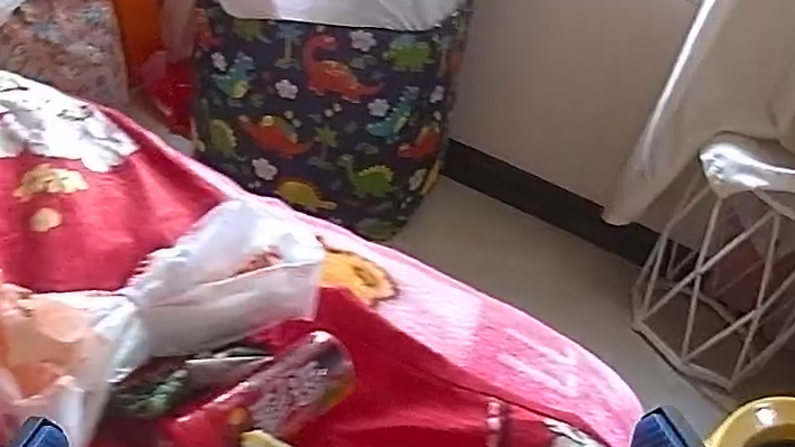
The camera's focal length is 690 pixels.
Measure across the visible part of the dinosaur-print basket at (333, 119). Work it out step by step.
Actual span ≈ 50.2 cm
Opposite edges: (194, 115), (449, 115)
Span in pixels = 449 - 194 = 255 px
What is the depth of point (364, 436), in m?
0.313
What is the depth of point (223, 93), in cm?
126.7
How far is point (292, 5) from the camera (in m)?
1.074
